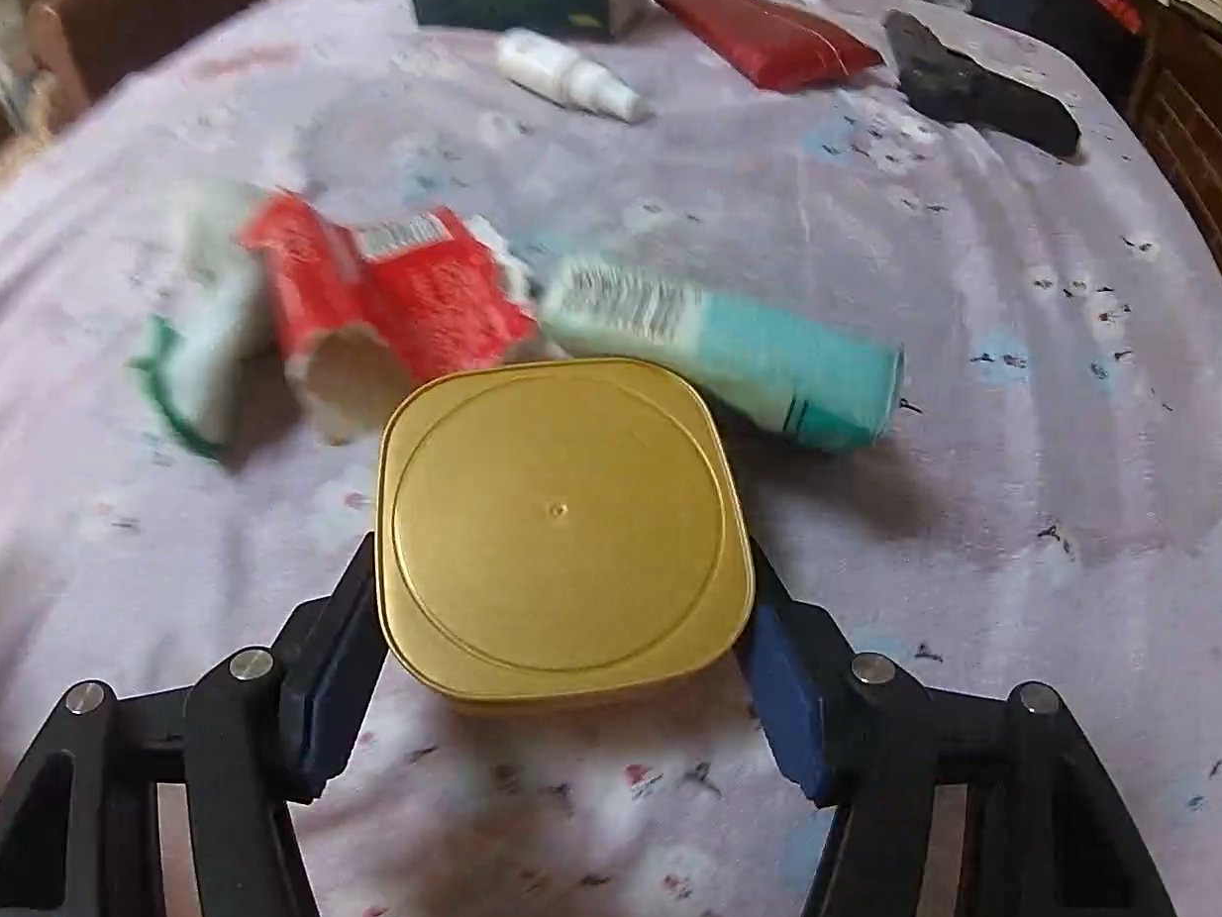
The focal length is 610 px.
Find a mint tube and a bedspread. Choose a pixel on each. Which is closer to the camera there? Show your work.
Mint tube: at (718, 338), depth ≈ 10.7 cm
Bedspread: at (1015, 397), depth ≈ 14.7 cm
Compare the depths: 10.7 < 14.7
Closer to the camera: mint tube
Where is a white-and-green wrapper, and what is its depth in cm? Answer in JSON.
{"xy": [213, 328], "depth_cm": 15.4}
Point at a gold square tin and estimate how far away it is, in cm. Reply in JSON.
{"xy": [560, 526], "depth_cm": 9.6}
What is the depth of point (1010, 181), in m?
0.22
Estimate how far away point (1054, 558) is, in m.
0.12
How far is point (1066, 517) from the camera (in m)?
0.12
